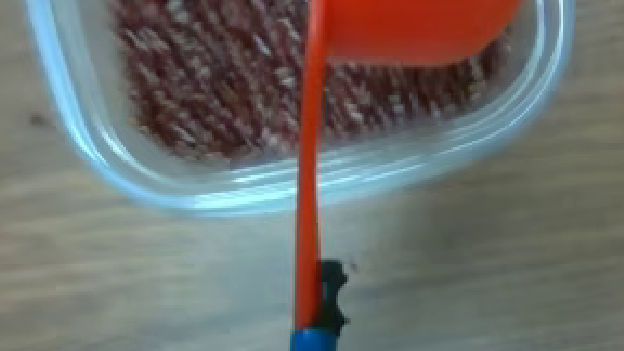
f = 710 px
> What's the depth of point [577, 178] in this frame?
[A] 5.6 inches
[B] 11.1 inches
[B] 11.1 inches
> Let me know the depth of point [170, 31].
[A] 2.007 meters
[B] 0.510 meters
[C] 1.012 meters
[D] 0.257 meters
[D] 0.257 meters
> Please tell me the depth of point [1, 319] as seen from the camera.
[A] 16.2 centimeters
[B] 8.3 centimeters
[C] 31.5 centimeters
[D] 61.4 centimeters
[C] 31.5 centimeters
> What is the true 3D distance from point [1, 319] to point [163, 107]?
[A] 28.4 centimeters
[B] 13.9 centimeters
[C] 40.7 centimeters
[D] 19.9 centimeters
[B] 13.9 centimeters
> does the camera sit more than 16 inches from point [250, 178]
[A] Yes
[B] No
[B] No
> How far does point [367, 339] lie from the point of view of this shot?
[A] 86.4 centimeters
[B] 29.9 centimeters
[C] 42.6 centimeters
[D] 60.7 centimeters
[B] 29.9 centimeters
